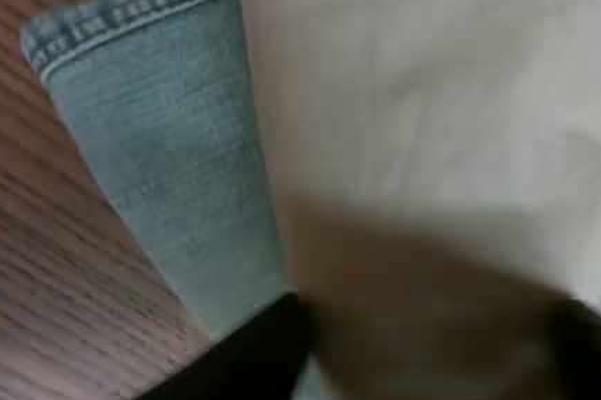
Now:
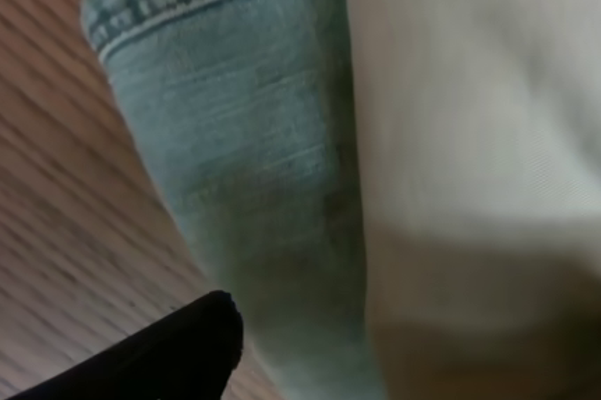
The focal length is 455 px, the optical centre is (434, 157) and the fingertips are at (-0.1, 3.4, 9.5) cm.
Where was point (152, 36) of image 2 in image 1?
[86, 58]
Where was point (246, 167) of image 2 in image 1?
[178, 165]
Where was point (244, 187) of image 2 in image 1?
[178, 181]
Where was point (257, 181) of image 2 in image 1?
[188, 176]
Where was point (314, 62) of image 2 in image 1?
[229, 72]
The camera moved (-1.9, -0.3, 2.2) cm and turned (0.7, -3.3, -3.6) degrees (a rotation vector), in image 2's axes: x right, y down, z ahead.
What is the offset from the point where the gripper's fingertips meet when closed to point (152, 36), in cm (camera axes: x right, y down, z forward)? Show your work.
Match in image 1: (86, 58)
Lens distortion: small, but the point shifts too little to triangulate reliably
Estimated depth ≈ 9.6 cm
Right of the camera = (x − centre x) × depth ÷ focal length = (152 − 434) × 9.6 ÷ 455 = -5.9 cm
Down from the camera = (y − centre y) × depth ÷ focal length = (36 − 157) × 9.6 ÷ 455 = -2.6 cm
Offset = (right, down, depth) − fingertips = (-5.9, -2.6, 9.6) − (-0.1, 3.4, 9.5) = (-5.8, -6.0, 0.1) cm
Would closing now pinch that exact spot? no
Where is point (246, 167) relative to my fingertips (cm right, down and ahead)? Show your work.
Match in image 1: (178, 165)
Lens distortion: small
With the camera's turn undone = (178, 165) rotated by (-0.7, 3.3, 3.6) degrees = (211, 155)
Disparity in x = 211 − 246 = -35 px
Pixels from centre = 211 − 434 = -223 px
Depth = (focal length × move right − pixels from centre × move ahead) ÷ disparity = (455 × (-1.9) − (-223) × 2.2) ÷ (-35) = (-864.5 − (-490.6)) ÷ (-35) = -373.9 ÷ (-35) = 10.7 cm
Right of the camera = (x − centre x) × depth ÷ focal length = (246 − 434) × 10.7 ÷ 455 = -4.4 cm
Down from the camera = (y − centre y) × depth ÷ focal length = (167 − 157) × 10.7 ÷ 455 = 0.2 cm
Offset = (right, down, depth) − fingertips = (-4.4, 0.2, 10.7) − (-0.1, 3.4, 9.5) = (-4.3, -3.2, 1.2) cm
Would closing now pinch that exact spot? no
